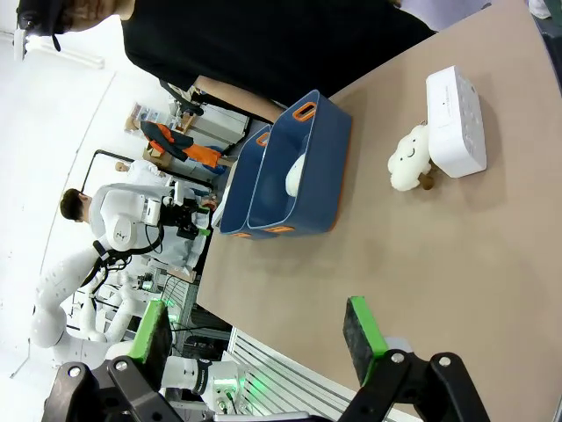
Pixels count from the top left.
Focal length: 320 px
Prompt: is the spot at pixel [77, 149] behind the spot at pixel [511, 316] depth-wise
Answer in JSON.
Response: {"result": true}

Prompt: The spot at pixel [436, 311] is it farther from camera than the spot at pixel [228, 127]? Answer in JSON.
Response: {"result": false}

Prompt: Say how far the spot at pixel [77, 149] is from the spot at pixel [436, 311]. [mm] Answer in JSON.
Response: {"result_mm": 4779}

Prompt: How far apart are the spot at pixel [180, 219] and the spot at pixel [228, 127] in real space, point to point, in mm? Answer in JSON.
Response: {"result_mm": 4097}

Prompt: For this image, determine the depth of the spot at pixel [327, 272]. [mm] Answer in JSON.
Response: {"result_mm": 551}

Prompt: Next, the distance between the spot at pixel [327, 272] and the spot at pixel [511, 316]. [mm] Answer in JSON.
Response: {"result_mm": 335}

Prompt: what depth is the spot at pixel [180, 219] at
[mm] Answer in JSON.
Response: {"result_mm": 928}

